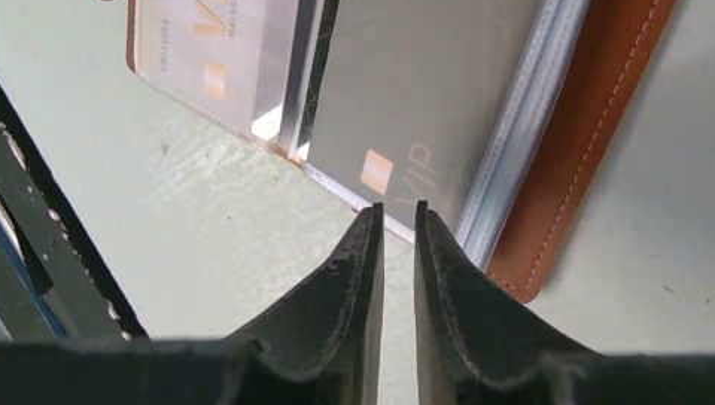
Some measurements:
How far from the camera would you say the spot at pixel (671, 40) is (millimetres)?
Maybe 127 millimetres.

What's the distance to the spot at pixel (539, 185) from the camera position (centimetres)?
Estimated at 15.7 centimetres.

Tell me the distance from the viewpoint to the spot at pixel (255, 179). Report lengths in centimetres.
Roughly 22.2 centimetres from the viewpoint.

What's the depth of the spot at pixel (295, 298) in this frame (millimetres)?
Close to 94 millimetres.

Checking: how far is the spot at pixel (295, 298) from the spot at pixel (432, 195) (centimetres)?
roughly 7.7 centimetres

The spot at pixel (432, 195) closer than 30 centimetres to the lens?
Yep

